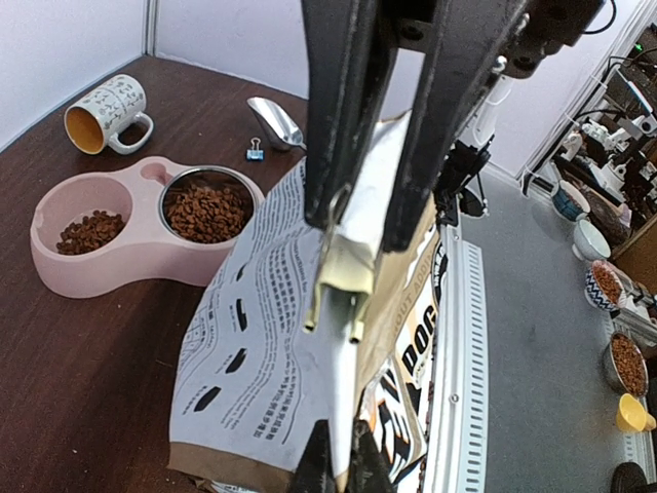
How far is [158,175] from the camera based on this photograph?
0.400 meters

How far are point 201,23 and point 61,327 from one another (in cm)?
72.9

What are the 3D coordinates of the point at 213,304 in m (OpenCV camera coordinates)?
(-0.077, 0.029, 0.202)

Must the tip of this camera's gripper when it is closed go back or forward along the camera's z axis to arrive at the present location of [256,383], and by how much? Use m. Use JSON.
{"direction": "forward", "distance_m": 0.050}

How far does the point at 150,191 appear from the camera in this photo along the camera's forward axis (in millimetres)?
361

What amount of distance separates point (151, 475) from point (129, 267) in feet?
0.698

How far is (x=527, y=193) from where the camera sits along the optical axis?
2.474ft

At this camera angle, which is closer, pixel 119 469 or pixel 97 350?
pixel 119 469

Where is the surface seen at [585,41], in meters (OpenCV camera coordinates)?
(0.520, -0.453, 0.499)

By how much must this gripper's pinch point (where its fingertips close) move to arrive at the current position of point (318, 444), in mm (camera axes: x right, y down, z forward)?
(-6, -7, -16)

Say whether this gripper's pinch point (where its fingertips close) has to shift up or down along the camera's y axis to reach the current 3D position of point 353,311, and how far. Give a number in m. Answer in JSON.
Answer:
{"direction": "up", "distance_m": 0.040}

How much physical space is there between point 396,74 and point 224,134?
0.397m

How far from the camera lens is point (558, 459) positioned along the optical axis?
35.1 cm

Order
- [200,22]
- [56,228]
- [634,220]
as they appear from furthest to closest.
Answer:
[634,220] > [200,22] > [56,228]

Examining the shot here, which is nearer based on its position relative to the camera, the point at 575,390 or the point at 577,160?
the point at 575,390

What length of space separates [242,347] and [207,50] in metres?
0.811

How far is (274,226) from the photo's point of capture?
0.693ft

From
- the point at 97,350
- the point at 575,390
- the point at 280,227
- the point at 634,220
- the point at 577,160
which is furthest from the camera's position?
the point at 634,220

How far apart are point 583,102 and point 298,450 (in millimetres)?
834

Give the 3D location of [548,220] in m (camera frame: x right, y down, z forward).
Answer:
(0.497, -0.087, 0.710)

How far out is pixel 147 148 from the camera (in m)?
0.473

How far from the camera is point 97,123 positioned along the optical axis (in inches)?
16.63

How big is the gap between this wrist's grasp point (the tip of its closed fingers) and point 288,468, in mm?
28

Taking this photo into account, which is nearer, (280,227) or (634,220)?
(280,227)

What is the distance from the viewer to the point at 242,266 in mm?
203

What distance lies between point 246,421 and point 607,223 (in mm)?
1640

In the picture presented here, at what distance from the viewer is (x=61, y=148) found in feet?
1.372
